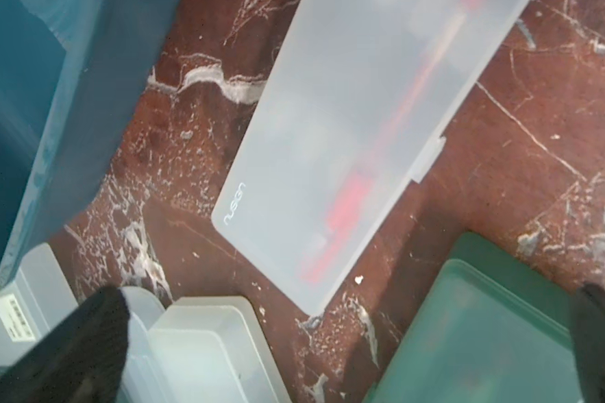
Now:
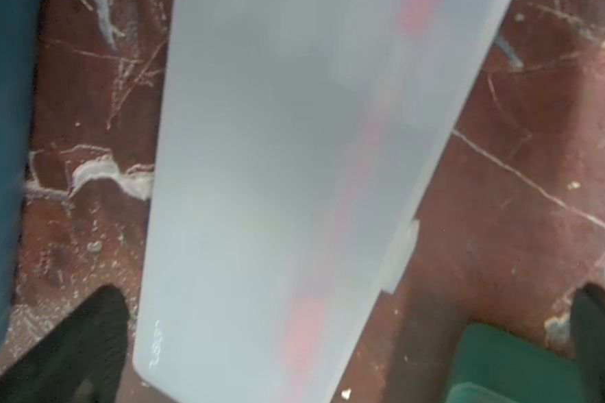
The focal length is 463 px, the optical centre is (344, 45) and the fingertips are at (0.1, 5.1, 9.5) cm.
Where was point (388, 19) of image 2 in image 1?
out of view
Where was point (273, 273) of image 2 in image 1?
[329, 166]
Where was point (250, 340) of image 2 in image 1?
[302, 213]
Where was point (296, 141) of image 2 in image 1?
[366, 73]
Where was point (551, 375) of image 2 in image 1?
[521, 275]
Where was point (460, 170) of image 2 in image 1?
[478, 114]
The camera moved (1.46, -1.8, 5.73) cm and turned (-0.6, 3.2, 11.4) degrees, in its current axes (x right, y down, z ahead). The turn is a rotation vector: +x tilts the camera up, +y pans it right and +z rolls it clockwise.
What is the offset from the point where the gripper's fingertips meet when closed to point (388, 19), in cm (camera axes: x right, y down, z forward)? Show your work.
Match in image 1: out of view, so can't triangulate
Estimated depth ~ 11.5 cm
Right of the camera = (x - centre x) * depth / focal length = (388 - 344) * 11.5 / 463 = 1.1 cm
Down from the camera = (y - centre y) * depth / focal length = (19 - 45) * 11.5 / 463 = -0.6 cm
Offset = (right, down, depth) - fingertips = (1.1, -0.6, 11.5) - (0.1, 5.1, 9.5) = (1.0, -5.7, 2.0) cm
Between the fingers? no
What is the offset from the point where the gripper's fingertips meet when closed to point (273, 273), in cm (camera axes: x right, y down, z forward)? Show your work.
Match in image 1: (329, 166)
Lens distortion: small
Corrected for the turn = (329, 166) rotated by (0.6, -3.2, -11.4) degrees = (327, 164)
Parallax in y = 164 - 273 = -109 px
Pixels from centre = 164 - 45 = 119 px
Depth = (focal length * move down - pixels from centre * move ahead) / parallax = (463 * (-1.8) - 119 * 5.73) / (-109) = (-833.4 - 681.87) / (-109) = -1515.27 / (-109) = 13.9 cm
Right of the camera ~ -2.2 cm
Down from the camera ~ 6.4 cm
Offset = (right, down, depth) - fingertips = (-2.2, 6.4, 13.9) - (0.1, 5.1, 9.5) = (-2.3, 1.3, 4.4) cm
Between the fingers? no
